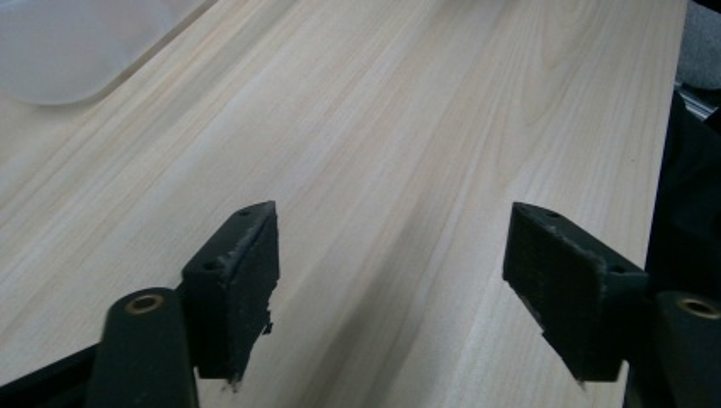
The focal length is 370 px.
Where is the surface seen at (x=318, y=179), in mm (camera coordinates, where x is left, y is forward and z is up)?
(17, 150, 10)

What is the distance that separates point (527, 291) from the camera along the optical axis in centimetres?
8.7

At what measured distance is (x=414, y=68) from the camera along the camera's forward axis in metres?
0.18

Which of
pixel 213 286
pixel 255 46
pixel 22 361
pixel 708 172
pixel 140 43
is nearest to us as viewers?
pixel 213 286

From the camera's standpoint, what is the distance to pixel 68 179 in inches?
5.28

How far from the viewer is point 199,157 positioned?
146 millimetres

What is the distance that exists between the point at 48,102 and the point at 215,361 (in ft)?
0.42

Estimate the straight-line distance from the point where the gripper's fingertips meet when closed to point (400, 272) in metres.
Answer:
0.03

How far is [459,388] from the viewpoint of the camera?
0.13m

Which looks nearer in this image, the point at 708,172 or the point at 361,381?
the point at 361,381

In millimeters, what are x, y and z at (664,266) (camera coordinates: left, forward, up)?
(-197, 238, -40)

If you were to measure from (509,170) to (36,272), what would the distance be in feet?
0.60

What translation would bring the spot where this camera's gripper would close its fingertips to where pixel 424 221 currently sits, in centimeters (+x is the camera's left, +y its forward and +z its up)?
(-1.6, 3.6, 0.0)

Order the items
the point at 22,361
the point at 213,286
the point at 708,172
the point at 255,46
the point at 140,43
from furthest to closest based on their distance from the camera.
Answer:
the point at 708,172 → the point at 255,46 → the point at 140,43 → the point at 22,361 → the point at 213,286

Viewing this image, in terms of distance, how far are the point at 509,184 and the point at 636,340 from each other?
10.5 cm

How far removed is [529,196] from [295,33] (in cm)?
13.4

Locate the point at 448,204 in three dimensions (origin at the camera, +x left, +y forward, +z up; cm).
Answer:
(-3.7, 15.5, 0.0)

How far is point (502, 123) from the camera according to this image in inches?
6.95

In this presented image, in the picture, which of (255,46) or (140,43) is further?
(255,46)

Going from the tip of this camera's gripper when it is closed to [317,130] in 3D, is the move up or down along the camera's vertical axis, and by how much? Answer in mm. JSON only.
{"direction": "up", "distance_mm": 39}

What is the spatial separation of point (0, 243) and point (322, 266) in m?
0.11

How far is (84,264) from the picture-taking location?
0.12m

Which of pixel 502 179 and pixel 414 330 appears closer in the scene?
pixel 414 330

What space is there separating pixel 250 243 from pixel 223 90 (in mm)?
108

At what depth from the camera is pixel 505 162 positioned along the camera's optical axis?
168mm

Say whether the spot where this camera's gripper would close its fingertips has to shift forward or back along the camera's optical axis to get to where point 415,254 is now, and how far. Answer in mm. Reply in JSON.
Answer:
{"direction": "forward", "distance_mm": 31}

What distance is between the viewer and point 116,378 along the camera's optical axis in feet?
0.16
